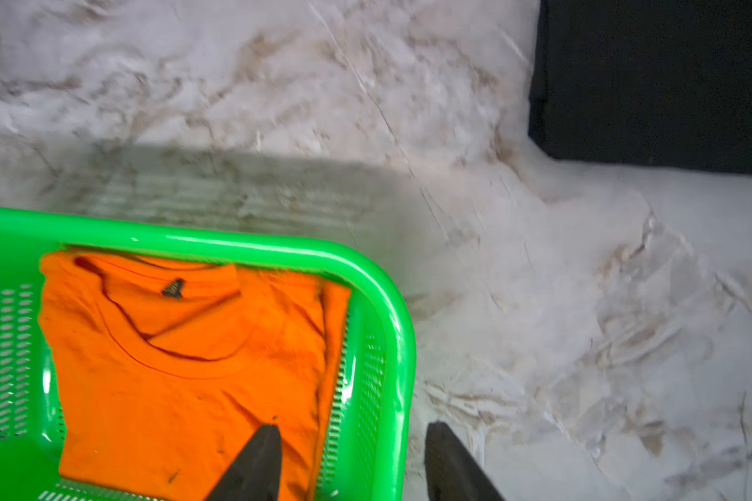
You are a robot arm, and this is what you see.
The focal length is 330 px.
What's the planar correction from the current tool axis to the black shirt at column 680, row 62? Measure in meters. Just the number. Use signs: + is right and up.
(+0.248, +0.097)
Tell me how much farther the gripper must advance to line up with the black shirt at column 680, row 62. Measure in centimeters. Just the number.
22.6
